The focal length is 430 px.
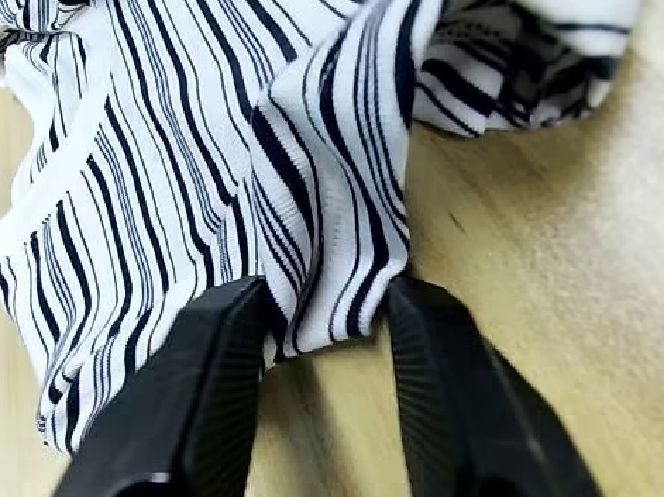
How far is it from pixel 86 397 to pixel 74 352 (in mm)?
21

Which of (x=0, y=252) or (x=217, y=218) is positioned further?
(x=0, y=252)

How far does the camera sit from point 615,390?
0.069 meters

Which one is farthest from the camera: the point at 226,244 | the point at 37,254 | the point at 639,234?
the point at 37,254

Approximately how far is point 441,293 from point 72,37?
0.712 feet

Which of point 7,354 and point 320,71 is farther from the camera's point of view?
point 7,354

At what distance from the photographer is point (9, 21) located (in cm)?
23.0

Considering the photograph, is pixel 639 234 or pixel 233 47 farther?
pixel 233 47

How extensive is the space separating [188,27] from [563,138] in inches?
5.23

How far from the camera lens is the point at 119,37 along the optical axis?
0.181 m

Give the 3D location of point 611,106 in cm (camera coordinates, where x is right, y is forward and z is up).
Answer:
(5.0, 7.7, 2.5)

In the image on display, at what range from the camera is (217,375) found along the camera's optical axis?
0.064 meters

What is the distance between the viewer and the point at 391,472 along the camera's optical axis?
8.5 centimetres

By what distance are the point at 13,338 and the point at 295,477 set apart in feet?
0.484

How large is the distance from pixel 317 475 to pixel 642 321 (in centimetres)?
7.0

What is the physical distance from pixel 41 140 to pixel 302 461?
17.8 cm

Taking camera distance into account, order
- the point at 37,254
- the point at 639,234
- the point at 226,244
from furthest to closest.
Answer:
the point at 37,254 > the point at 226,244 > the point at 639,234

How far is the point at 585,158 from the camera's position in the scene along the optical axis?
0.077m

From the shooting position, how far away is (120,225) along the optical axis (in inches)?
5.70

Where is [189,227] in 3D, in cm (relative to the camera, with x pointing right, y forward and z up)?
(-4.2, 12.7, 0.6)

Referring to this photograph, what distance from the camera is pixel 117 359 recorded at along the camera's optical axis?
4.84 inches

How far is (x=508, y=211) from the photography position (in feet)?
0.273

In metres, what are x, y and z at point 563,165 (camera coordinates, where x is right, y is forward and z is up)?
(0.043, 0.079, 0.015)
